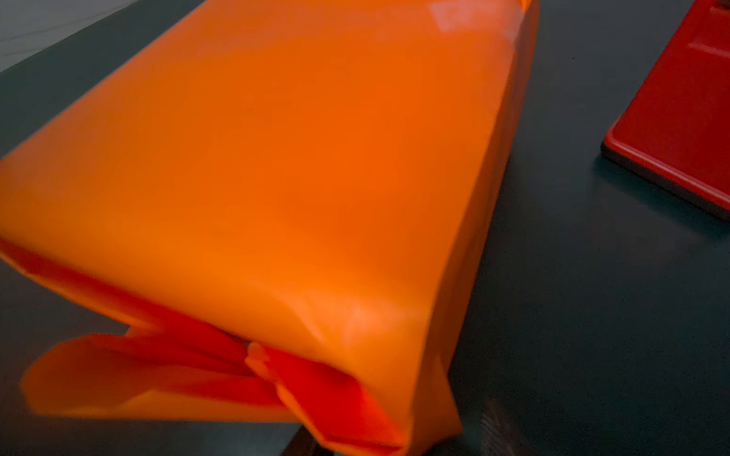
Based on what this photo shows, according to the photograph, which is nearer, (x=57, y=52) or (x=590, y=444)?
(x=590, y=444)

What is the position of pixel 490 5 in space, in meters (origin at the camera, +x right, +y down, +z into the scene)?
(0.037, -0.062, 0.090)

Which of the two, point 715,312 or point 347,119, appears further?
point 715,312

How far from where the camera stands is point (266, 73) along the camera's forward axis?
0.302 ft

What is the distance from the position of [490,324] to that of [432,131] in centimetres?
7.9

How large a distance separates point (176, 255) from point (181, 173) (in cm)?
2.0

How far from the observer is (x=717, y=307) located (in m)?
0.097

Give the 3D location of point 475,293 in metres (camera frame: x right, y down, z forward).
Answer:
(0.046, 0.025, 0.124)

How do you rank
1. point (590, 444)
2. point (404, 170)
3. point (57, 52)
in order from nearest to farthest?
point (404, 170) < point (590, 444) < point (57, 52)

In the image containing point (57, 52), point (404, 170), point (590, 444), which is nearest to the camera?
point (404, 170)

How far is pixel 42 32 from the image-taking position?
0.460m

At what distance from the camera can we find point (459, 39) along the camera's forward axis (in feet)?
0.276

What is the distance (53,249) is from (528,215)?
0.155 meters

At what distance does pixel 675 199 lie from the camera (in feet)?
0.404

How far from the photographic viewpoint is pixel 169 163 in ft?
0.259

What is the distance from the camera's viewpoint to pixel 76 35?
1.464ft

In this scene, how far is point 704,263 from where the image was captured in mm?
106

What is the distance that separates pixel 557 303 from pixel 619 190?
64 mm

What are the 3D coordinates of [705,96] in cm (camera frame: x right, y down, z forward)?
(12.2, -4.5, 9.9)

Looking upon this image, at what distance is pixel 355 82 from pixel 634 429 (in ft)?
0.418

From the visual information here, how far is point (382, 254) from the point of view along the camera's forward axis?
6.0 cm

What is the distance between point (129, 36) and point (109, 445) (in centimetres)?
42.9
